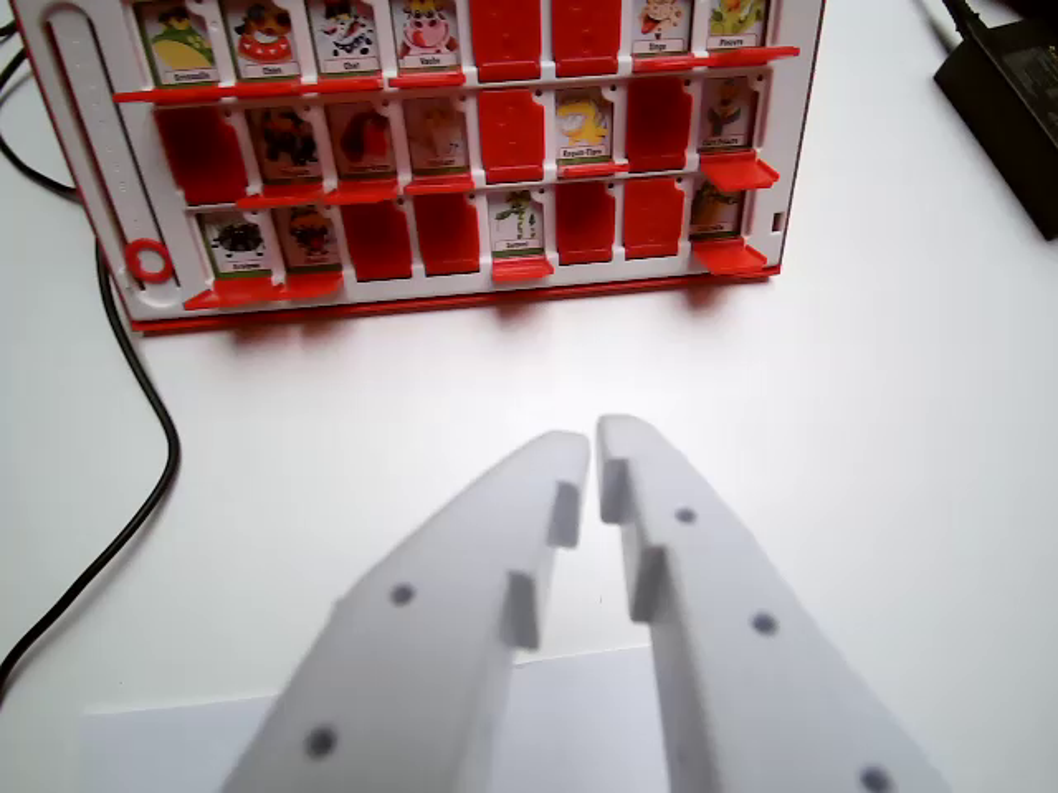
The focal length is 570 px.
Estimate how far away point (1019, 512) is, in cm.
24.3
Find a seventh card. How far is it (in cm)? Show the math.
Pixel: (662, 25)
Edge pixels: (633, 28), (690, 28)
Span in pixels = 690 − 633 = 57 px
Actual span ≈ 2.3 cm
Distance = focal length × actual span / span in pixels = 570 × 2.3 / 57 = 23.0 cm
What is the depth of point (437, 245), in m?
0.261
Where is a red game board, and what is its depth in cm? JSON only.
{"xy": [447, 149], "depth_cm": 24.8}
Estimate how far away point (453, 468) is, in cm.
24.9
